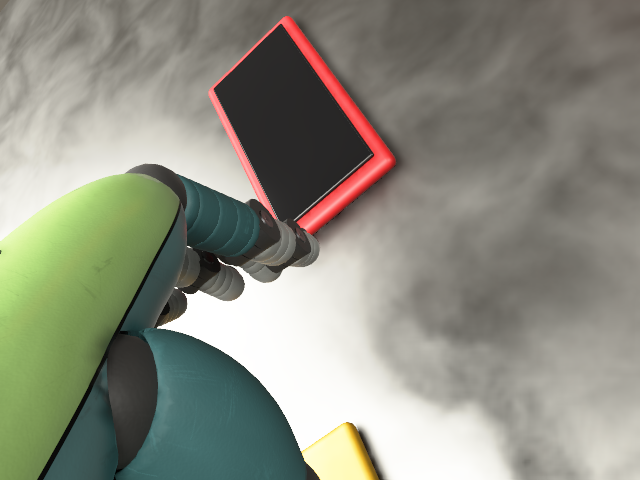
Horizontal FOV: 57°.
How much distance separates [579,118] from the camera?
0.242 metres

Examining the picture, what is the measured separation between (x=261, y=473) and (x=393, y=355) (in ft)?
0.498

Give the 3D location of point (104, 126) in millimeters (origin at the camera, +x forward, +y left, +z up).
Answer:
(459, 168, 88)

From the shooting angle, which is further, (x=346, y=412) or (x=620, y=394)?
(x=346, y=412)

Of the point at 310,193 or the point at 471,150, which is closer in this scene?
the point at 471,150

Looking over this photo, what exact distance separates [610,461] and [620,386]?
0.025 metres

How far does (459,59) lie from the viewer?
11.31 inches

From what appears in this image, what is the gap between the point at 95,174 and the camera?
44.0 centimetres

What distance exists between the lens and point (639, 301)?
20.5cm

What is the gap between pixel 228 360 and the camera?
4.20 inches

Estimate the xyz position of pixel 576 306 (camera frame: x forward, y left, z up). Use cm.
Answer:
(21.6, -9.4, -2.4)

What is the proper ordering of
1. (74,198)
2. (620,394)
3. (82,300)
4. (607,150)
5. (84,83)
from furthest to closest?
(84,83)
(607,150)
(620,394)
(74,198)
(82,300)

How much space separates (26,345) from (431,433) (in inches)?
7.05

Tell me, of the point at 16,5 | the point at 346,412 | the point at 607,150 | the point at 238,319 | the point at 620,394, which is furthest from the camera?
the point at 16,5

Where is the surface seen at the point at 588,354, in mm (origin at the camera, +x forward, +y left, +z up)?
(208, -94, -40)

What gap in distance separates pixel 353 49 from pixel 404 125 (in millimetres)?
69

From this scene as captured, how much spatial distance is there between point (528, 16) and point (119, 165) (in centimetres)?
29.0

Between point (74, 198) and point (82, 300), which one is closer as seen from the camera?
point (82, 300)

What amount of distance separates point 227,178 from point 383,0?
0.445ft

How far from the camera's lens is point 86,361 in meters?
0.087

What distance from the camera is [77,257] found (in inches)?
3.95

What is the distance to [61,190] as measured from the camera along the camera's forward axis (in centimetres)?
46.0

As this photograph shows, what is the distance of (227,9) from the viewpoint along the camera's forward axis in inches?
16.57
